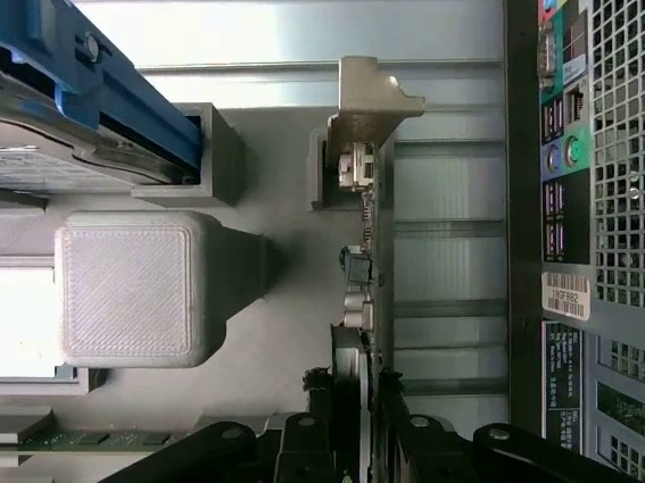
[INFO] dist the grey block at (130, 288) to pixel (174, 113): 0.094 m
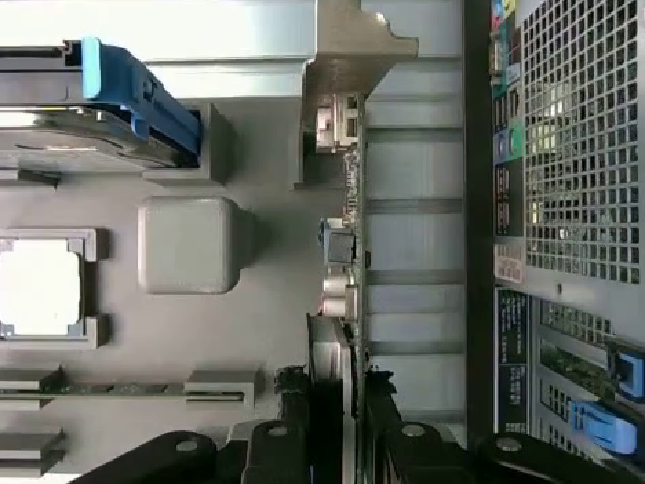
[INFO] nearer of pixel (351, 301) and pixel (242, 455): Pixel (242, 455)
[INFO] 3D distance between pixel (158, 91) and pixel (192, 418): 0.186 m
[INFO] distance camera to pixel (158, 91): 0.185 m
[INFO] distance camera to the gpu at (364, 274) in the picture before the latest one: 0.150 m
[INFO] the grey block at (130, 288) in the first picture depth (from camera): 0.078 m
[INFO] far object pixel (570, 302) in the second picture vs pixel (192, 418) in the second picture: Pixel (192, 418) in the second picture
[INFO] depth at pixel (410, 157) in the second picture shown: 0.302 m
